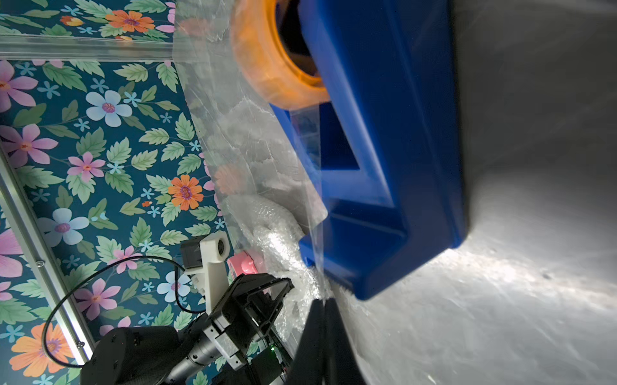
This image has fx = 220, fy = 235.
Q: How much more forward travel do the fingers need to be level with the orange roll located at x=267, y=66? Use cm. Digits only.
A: 1.5
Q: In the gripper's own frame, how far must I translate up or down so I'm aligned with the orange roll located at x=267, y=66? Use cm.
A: up by 9.0
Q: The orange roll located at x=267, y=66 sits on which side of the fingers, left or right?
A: left
